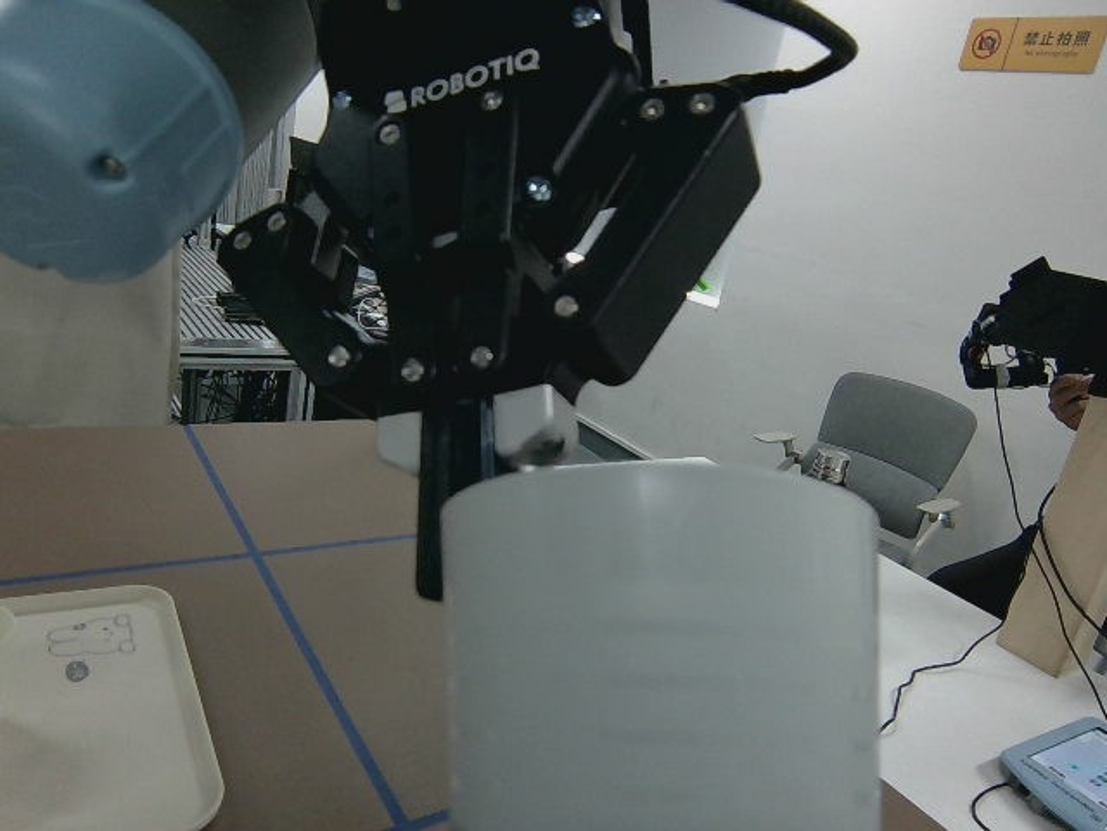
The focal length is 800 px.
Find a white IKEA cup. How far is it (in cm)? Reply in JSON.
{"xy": [663, 622], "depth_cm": 10.4}
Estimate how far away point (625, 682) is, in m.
0.104
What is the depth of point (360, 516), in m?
0.994
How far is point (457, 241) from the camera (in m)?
0.172
